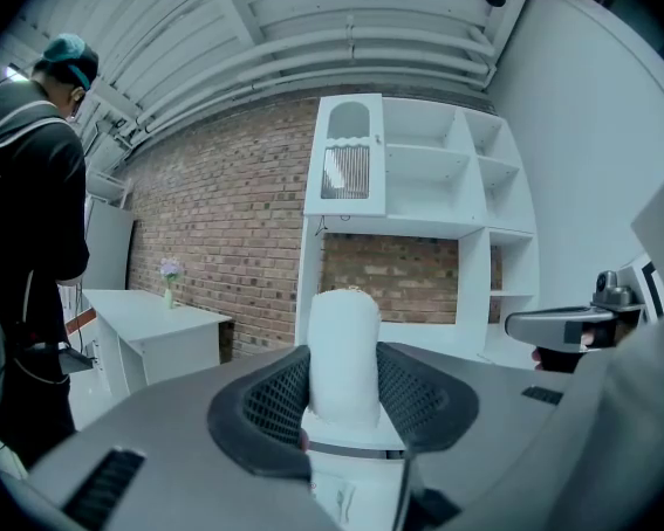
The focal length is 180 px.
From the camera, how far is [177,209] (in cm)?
113.0

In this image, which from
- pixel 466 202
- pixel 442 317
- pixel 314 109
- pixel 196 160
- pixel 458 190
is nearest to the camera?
pixel 466 202

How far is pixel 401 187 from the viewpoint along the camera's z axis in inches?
32.35

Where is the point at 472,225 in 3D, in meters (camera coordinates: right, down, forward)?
(0.524, -0.150, 0.545)

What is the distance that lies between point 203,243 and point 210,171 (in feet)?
1.90

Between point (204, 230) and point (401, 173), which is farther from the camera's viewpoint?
point (204, 230)

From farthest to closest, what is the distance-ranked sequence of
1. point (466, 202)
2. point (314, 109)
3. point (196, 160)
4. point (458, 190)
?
point (196, 160) → point (314, 109) → point (458, 190) → point (466, 202)

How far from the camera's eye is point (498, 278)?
73.2cm

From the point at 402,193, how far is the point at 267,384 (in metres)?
0.94

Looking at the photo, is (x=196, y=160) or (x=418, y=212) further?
(x=196, y=160)

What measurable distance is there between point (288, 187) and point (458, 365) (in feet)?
3.62

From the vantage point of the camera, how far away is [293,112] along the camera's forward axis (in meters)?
1.04

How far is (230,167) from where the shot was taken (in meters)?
1.07

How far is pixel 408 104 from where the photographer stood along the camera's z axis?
62.7 centimetres

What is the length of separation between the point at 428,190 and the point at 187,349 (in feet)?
4.64

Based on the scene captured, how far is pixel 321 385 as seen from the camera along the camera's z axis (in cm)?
9.7

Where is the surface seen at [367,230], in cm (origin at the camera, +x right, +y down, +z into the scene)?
(16.2, -16.0, 79.4)

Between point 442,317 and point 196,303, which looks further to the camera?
point 196,303

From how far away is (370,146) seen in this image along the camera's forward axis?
60.0 centimetres

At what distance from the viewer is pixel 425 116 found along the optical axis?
671 mm

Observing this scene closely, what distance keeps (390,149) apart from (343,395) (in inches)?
31.88

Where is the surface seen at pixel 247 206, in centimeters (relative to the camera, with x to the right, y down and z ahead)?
(-53.3, -37.2, 102.3)

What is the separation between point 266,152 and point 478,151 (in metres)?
1.35
